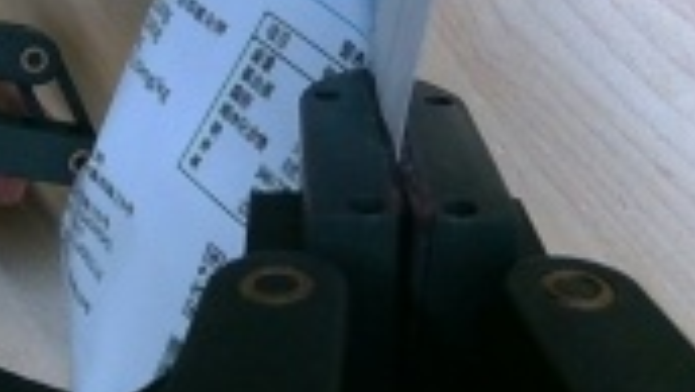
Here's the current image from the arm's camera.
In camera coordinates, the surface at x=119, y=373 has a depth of 142 mm.
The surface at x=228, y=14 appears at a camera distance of 132 mm.
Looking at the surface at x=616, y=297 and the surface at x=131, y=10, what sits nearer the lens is the surface at x=616, y=297.
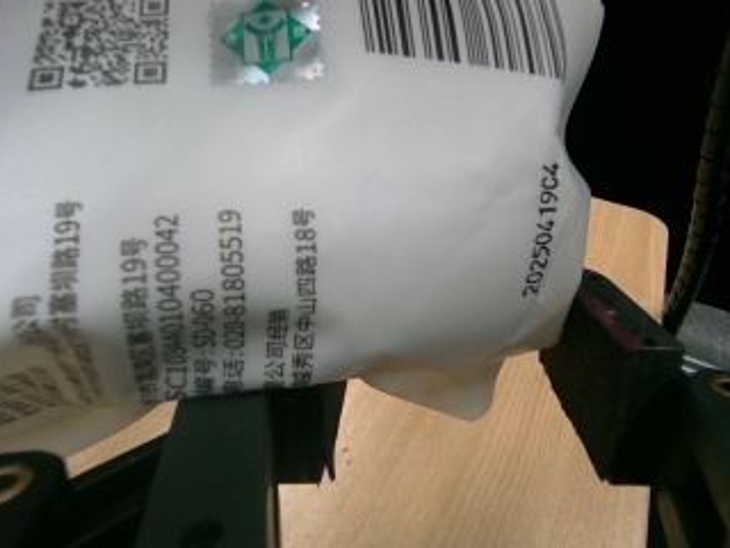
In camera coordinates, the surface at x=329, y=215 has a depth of 62 mm.
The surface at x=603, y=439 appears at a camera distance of 75 mm.
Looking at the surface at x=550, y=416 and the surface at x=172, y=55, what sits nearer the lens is the surface at x=172, y=55.
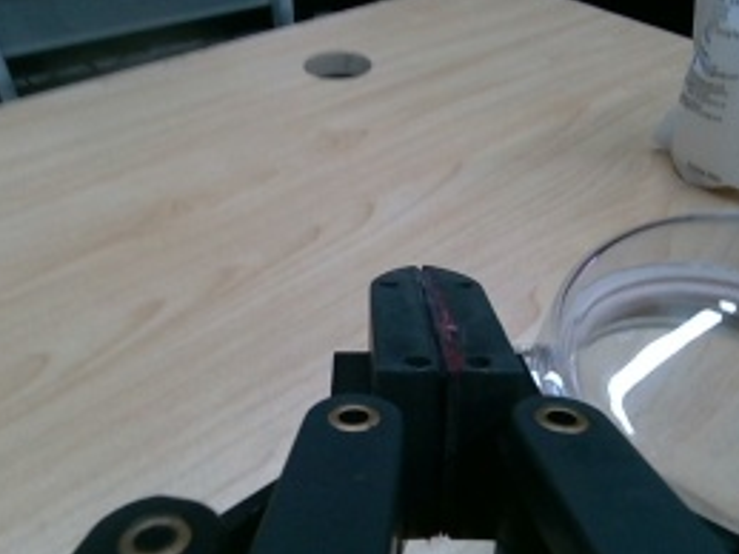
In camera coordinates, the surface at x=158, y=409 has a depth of 226 mm.
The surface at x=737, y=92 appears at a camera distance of 284 mm.
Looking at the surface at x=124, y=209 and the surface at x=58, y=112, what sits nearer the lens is the surface at x=124, y=209.
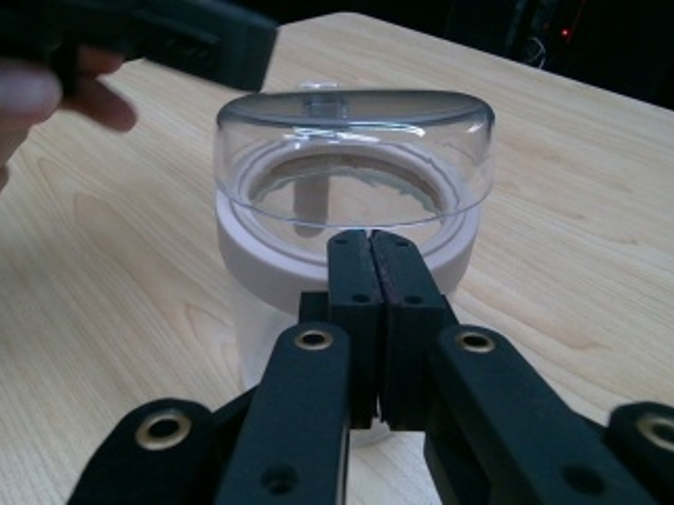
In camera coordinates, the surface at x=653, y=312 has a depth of 233 mm.
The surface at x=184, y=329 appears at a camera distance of 209 mm.
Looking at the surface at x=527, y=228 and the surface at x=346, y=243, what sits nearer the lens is the surface at x=346, y=243.
